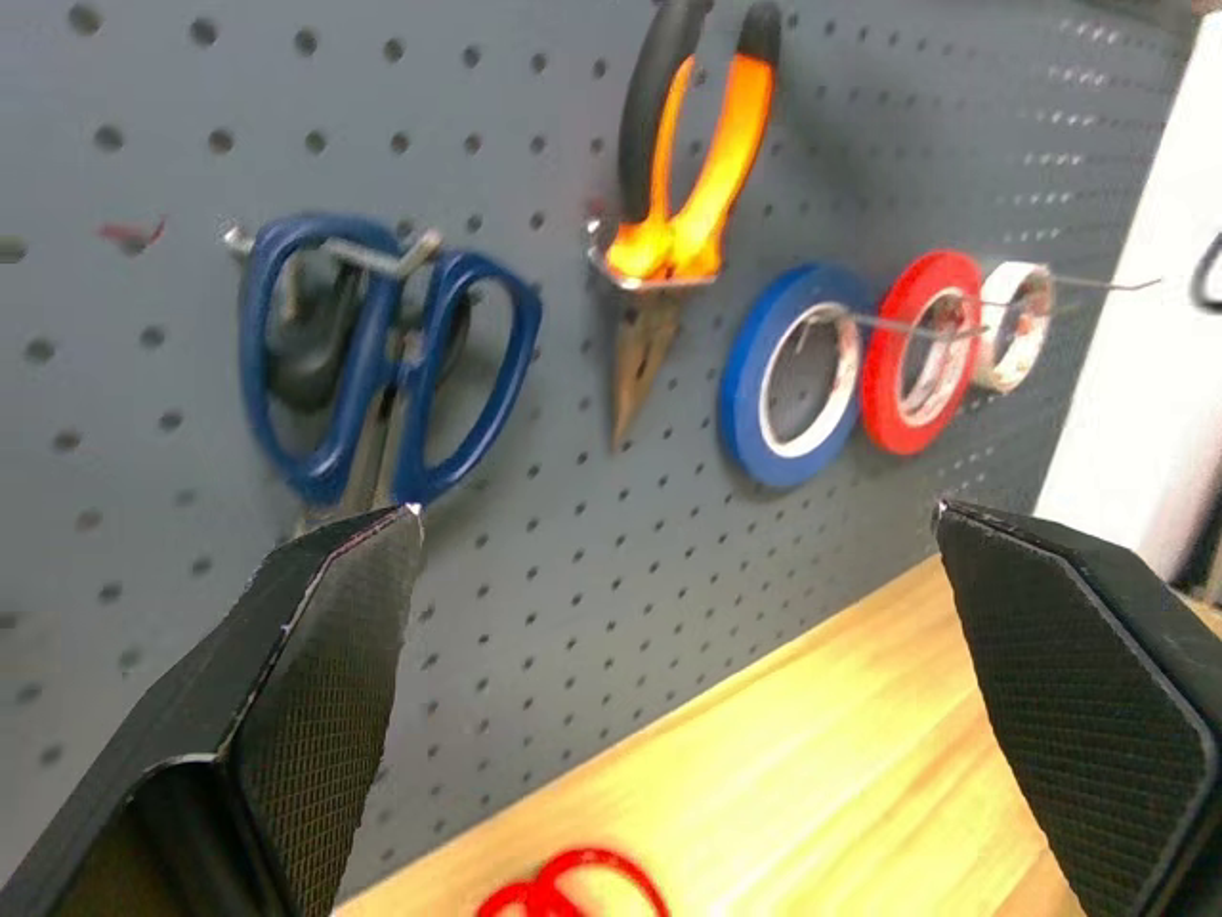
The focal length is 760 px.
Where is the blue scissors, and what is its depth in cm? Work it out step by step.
Location: (319, 472)
Opposite edges: (328, 503), (399, 279)
Span in the image = sqrt((399 - 328)^2 + (503 - 279)^2) = 235 px
Real span ≈ 6.4 cm
Distance from the camera = focal length * real span / span in the image = 760 * 6.4 / 235 = 20.7 cm
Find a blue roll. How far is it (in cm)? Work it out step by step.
Location: (816, 291)
Opposite edges: (776, 487), (810, 264)
Span in the image = sqrt((810 - 776)^2 + (487 - 264)^2) = 226 px
Real span ≈ 11.4 cm
Distance from the camera = focal length * real span / span in the image = 760 * 11.4 / 226 = 38.3 cm
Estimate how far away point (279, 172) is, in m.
0.201
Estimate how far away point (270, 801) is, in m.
0.062
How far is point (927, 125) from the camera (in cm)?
37.8
